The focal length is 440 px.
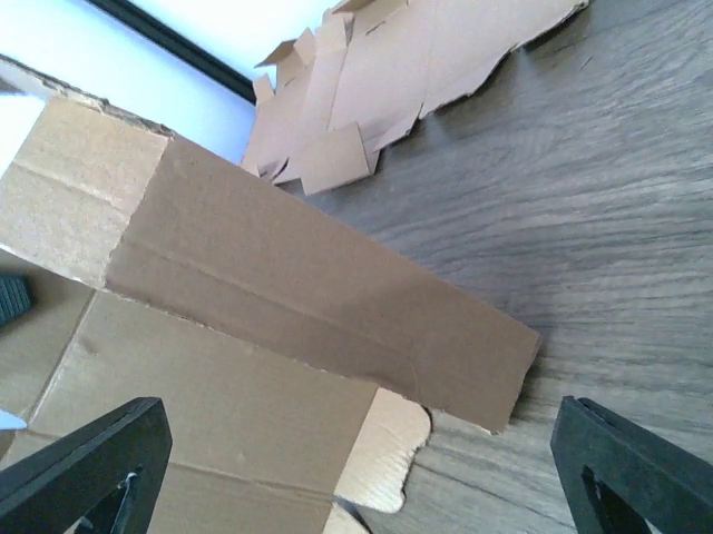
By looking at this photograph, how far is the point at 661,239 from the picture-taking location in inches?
7.35

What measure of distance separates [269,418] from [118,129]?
18.4 cm

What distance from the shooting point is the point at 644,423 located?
0.17m

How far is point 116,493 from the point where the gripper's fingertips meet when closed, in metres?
0.05

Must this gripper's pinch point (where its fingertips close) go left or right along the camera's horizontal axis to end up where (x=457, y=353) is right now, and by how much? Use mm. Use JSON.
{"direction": "right", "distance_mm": 39}

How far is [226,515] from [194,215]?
0.640ft

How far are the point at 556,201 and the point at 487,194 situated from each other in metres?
0.05

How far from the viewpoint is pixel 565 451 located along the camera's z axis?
0.295ft

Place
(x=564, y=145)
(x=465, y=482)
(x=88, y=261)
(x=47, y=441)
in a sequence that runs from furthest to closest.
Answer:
1. (x=564, y=145)
2. (x=465, y=482)
3. (x=47, y=441)
4. (x=88, y=261)

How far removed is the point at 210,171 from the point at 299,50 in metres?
0.63

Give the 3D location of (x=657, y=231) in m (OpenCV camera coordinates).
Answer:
(0.133, -0.015, 0.189)

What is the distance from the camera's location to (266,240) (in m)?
0.12

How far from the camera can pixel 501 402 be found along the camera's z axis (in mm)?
193

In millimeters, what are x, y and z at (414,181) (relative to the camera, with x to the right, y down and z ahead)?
(48, -68, 347)

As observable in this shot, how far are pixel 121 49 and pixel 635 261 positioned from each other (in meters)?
0.84

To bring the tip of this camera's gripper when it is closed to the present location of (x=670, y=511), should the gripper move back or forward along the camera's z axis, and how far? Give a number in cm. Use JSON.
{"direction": "back", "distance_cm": 3.4}

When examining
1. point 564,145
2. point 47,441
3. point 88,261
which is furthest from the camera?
point 564,145

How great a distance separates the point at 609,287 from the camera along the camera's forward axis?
196 millimetres

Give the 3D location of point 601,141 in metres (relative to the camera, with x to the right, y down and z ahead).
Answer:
(0.130, -0.066, 0.227)

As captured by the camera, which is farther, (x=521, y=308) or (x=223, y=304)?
(x=521, y=308)

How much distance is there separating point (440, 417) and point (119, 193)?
0.20 meters

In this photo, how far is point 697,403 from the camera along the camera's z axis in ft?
0.51

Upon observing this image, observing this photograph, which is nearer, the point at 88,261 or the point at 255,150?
the point at 88,261

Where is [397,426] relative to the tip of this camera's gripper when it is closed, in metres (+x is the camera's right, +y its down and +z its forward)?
(0.025, 0.063, 0.170)

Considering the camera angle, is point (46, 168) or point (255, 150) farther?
point (255, 150)

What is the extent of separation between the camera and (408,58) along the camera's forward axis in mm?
429

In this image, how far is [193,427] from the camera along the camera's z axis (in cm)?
22.4
